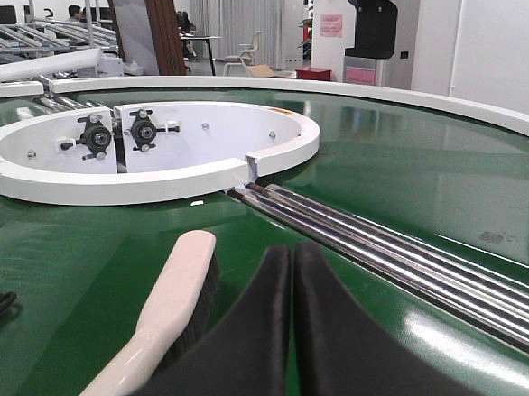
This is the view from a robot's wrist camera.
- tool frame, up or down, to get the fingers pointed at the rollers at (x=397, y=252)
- Down
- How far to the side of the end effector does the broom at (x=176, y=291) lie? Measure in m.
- Left 0.080 m
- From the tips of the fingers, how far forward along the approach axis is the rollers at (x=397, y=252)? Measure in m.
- 0.336 m
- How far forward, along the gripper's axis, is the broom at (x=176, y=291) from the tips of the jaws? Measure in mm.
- 171 mm
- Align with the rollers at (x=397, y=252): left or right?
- Right
